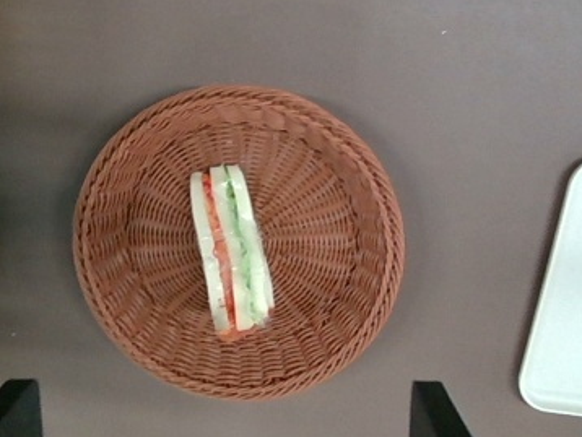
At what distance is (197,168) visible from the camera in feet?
1.90

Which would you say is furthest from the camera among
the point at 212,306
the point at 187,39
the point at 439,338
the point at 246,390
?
the point at 439,338

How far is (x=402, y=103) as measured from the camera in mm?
572

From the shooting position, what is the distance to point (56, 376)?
2.163 feet

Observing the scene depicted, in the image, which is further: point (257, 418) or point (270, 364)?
point (257, 418)

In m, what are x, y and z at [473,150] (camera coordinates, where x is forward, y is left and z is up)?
(0.583, -0.168, 0.063)

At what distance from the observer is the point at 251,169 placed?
58.0 centimetres

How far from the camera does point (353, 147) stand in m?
0.53

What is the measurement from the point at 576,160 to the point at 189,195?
1.176 ft

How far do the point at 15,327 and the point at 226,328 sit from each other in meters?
0.27

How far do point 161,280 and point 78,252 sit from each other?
0.285 ft

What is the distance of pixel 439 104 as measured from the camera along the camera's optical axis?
0.57 metres

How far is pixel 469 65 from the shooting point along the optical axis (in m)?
0.56

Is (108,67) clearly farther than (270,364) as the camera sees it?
No

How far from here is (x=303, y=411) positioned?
0.67 m

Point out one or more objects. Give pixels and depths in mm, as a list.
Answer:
- sandwich [228, 250]: 523 mm
- basket [119, 280]: 599 mm

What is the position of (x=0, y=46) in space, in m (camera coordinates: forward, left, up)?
(0.564, 0.267, 0.158)

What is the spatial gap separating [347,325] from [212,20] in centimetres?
30.5
